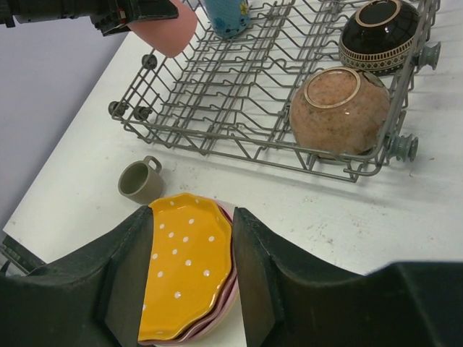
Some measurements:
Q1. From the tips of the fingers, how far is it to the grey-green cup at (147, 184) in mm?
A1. Approximately 368mm

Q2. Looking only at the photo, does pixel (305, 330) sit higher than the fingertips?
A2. No

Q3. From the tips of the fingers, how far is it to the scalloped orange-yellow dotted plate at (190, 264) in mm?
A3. Approximately 265mm

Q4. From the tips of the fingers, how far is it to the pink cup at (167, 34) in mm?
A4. Approximately 392mm

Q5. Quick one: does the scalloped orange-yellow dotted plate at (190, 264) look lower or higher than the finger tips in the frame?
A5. Lower

